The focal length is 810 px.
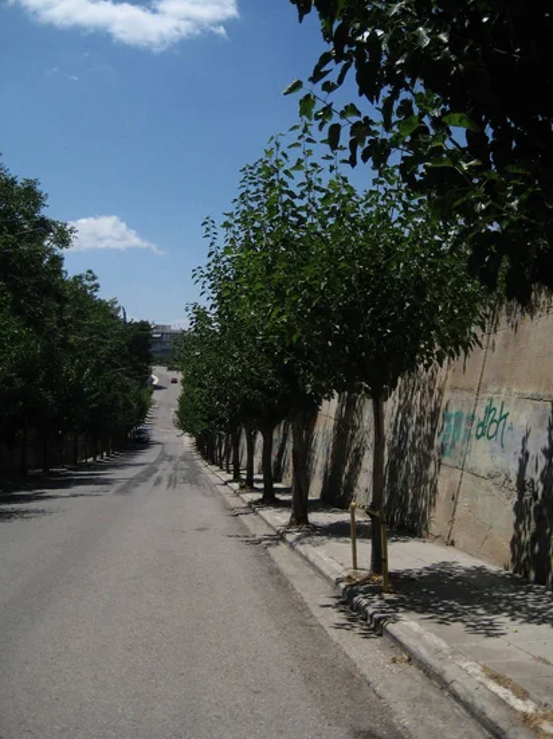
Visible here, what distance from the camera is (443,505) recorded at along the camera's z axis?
12.6 metres

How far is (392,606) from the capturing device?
8098 mm

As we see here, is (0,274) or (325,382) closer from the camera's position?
(325,382)

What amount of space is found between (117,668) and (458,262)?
5505mm

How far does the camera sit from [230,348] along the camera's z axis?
19.1 metres

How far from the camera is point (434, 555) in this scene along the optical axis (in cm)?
1142

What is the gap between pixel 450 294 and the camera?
30.0 feet

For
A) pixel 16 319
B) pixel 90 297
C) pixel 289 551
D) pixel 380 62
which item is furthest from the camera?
pixel 90 297

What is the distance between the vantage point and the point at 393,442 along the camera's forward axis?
1594 cm

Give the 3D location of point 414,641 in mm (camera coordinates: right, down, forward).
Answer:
(1132, 2236, 6685)

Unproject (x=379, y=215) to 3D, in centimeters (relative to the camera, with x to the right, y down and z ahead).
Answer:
(116, -173, 917)

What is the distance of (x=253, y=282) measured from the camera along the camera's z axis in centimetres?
1138

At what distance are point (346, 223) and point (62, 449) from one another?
5017 centimetres

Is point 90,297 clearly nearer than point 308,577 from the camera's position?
No

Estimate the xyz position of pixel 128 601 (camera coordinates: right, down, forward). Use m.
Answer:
(-1.61, 2.52, 8.88)

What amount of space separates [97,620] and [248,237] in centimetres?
768

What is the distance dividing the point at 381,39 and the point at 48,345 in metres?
35.0

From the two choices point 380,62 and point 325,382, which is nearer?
point 380,62

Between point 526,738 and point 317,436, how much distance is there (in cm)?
2101

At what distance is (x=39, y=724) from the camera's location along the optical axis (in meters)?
4.94

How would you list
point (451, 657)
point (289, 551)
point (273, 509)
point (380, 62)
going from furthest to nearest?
1. point (273, 509)
2. point (289, 551)
3. point (451, 657)
4. point (380, 62)

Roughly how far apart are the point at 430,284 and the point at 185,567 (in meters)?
5.33

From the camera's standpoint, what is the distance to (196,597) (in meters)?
9.22
